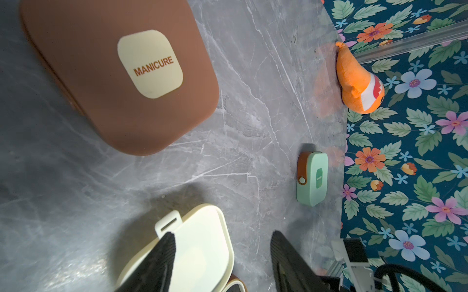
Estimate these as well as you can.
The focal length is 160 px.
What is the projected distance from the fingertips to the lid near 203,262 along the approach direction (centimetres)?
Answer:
4.2
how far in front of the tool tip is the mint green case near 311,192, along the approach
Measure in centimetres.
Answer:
19.6
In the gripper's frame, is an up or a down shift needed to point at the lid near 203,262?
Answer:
down
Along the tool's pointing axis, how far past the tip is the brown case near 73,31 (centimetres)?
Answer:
4.6
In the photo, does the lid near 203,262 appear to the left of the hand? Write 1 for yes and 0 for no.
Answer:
1
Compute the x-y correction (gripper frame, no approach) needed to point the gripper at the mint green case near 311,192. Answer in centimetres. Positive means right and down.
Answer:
(+17.4, +14.0)
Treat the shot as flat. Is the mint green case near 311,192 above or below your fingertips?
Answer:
above
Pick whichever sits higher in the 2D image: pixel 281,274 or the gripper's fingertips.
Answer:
the gripper's fingertips
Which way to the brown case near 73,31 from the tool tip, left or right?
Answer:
left
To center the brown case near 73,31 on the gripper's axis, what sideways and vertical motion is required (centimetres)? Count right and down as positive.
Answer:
(-8.4, -10.1)
